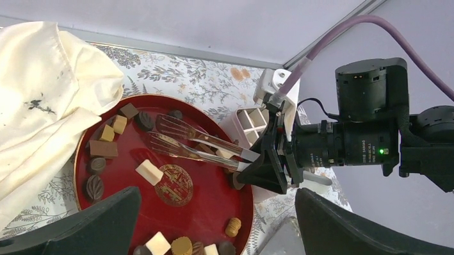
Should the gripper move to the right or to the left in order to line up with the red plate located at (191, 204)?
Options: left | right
left
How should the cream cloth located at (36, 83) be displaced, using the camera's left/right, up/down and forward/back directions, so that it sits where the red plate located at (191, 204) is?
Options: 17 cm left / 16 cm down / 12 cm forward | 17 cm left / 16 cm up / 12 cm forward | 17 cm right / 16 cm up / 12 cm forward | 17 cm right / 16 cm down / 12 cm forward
17 cm right / 16 cm down / 12 cm forward
